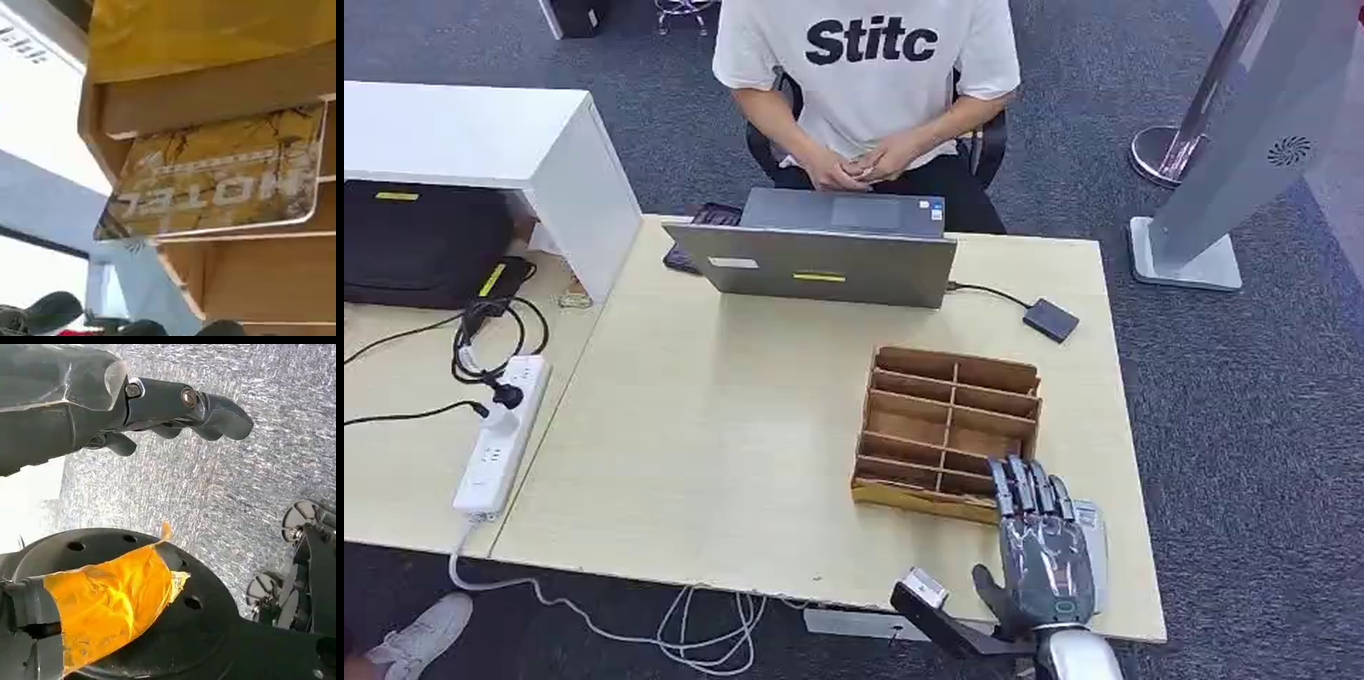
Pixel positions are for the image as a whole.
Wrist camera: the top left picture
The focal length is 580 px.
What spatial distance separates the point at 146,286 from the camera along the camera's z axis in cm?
136.9

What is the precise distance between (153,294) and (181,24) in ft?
4.027

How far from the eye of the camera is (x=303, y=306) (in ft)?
0.704

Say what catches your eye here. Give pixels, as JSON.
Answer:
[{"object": "yellow HOTEL card", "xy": [216, 176]}]

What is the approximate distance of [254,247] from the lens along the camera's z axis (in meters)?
0.234

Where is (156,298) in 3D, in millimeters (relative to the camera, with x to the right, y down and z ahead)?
(-29, 305, 1335)

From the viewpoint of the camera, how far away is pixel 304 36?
146 mm

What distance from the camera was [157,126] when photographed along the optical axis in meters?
0.159

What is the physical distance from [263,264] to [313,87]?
10.6 cm

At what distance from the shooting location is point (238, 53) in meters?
0.154

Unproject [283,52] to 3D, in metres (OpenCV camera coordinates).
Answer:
(0.029, -0.029, 0.148)

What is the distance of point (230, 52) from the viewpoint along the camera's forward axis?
15.5 cm

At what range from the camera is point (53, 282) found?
279.7 centimetres
